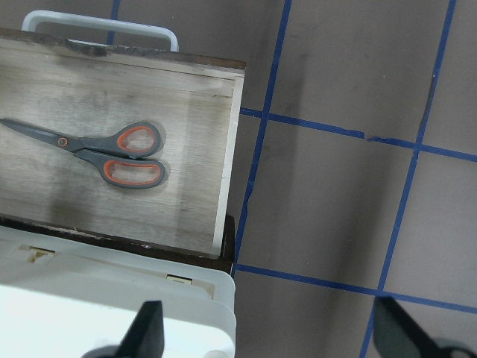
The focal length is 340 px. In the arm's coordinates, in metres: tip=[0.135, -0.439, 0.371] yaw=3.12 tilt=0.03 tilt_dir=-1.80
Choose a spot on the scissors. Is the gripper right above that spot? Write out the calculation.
Scissors: at (116, 154)
Going straight down, the gripper lands at: (247, 202)
Error right in the image ≈ -0.157 m
Error up in the image ≈ 0.075 m
Image right, in the arm's axes = (cos(yaw), sin(yaw)) = (cos(3.12), sin(3.12)) = (-1.000, 0.022)
Image up, in the arm's axes = (-sin(yaw), cos(yaw)) = (-0.022, -1.000)
Move = error right × image right + error up × image up = -0.157 × (-1.000, 0.022) + 0.075 × (-0.022, -1.000) = (0.155, -0.078) m
New position = tip + move = (0.135, -0.439) + (0.155, -0.078) = (0.290, -0.517) m
Length of the move = √(0.155² + (-0.078)²) = 0.174 m
Lined up (within 0.02 m)? 0.174 ≥ 0.02, so no
